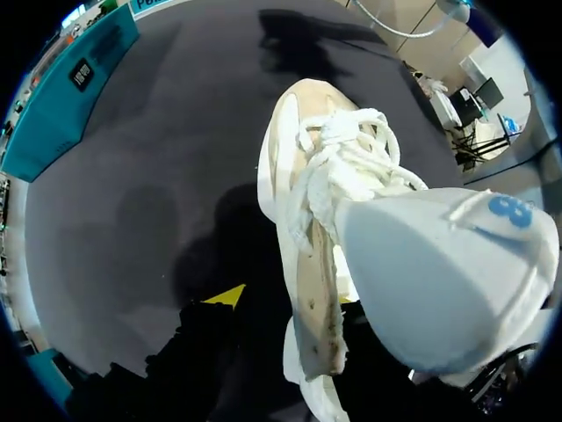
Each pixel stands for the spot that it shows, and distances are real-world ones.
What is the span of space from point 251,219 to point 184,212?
0.203 feet

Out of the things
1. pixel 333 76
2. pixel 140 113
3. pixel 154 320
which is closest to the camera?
pixel 154 320

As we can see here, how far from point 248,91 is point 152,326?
277 mm

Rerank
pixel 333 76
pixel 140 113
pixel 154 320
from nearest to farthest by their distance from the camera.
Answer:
pixel 154 320 → pixel 140 113 → pixel 333 76

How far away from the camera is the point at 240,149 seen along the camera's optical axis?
16.7cm

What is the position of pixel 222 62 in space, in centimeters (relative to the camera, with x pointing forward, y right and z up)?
(18.4, -7.9, 21.2)

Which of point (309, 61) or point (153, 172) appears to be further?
point (309, 61)

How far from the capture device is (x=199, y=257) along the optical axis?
149mm

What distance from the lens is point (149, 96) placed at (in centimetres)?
16.5

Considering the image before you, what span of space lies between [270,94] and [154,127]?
0.455 feet

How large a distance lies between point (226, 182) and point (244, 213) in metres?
0.033

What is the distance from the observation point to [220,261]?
0.494 feet

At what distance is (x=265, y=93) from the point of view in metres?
0.181

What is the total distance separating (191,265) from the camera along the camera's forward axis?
147 millimetres

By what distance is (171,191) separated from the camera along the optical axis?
0.153 meters

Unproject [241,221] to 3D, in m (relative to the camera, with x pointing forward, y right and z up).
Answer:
(0.158, -0.032, -0.006)

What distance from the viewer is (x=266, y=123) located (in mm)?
174

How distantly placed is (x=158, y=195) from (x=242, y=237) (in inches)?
3.68

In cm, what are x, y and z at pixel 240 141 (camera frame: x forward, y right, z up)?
(16.8, -3.8, 7.1)

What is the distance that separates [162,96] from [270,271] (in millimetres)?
246

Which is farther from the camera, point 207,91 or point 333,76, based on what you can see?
point 333,76

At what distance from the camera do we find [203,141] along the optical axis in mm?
164

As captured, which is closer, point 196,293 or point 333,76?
point 196,293
